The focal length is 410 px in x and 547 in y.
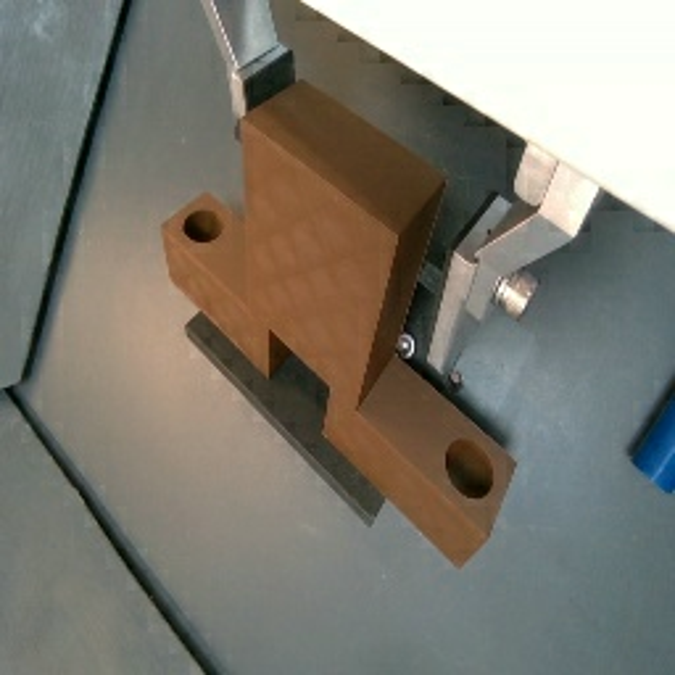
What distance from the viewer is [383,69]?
0.677ft

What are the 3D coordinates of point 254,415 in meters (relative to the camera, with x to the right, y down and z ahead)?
(-0.045, 0.035, 0.244)

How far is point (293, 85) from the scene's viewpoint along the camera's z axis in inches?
5.73

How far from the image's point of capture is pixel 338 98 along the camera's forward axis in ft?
0.709

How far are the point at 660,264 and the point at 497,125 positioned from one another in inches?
3.16

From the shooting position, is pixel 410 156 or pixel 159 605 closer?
pixel 410 156

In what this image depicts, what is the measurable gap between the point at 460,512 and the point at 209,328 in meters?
0.138

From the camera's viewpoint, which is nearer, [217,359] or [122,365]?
[217,359]

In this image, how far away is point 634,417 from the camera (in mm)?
172

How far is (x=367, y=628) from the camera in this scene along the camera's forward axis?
0.729 ft

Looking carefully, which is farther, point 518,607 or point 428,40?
point 518,607

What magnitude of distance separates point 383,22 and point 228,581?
0.824ft

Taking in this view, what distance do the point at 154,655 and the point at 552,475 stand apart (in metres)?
0.248

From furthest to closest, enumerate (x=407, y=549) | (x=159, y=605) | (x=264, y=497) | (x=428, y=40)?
(x=159, y=605), (x=264, y=497), (x=407, y=549), (x=428, y=40)

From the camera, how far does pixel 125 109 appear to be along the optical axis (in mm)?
274

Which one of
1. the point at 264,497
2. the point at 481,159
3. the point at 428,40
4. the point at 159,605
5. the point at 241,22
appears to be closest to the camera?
the point at 428,40

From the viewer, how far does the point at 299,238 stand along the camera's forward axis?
0.139 metres

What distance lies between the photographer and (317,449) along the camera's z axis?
0.190 meters

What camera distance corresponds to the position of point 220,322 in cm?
21.0

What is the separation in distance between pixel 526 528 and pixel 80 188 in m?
0.325

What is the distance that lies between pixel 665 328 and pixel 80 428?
1.167 ft

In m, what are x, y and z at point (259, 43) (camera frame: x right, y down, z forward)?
(-0.024, -0.074, 0.137)

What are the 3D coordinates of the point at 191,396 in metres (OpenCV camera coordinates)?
(-0.089, 0.029, 0.263)
